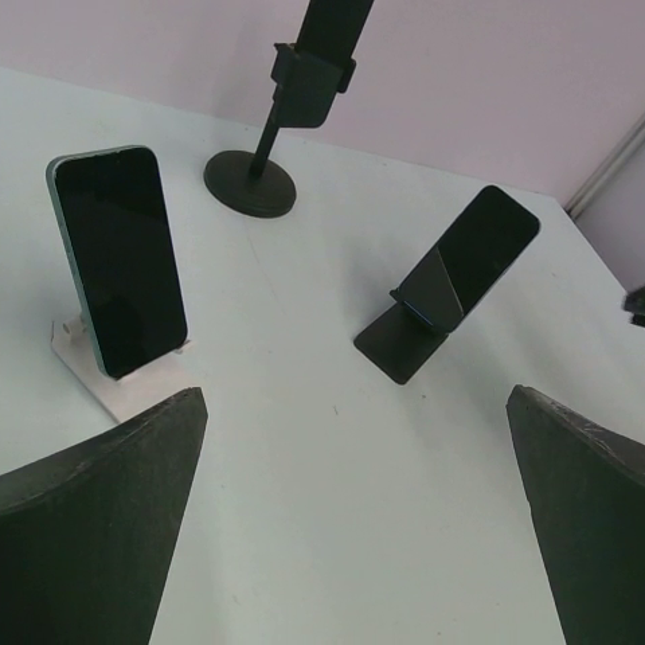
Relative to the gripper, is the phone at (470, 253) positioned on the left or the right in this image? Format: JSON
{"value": "right"}
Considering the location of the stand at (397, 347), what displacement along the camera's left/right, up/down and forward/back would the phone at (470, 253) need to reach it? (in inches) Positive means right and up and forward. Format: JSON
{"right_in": -2.8, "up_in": -3.7, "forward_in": 1.2}
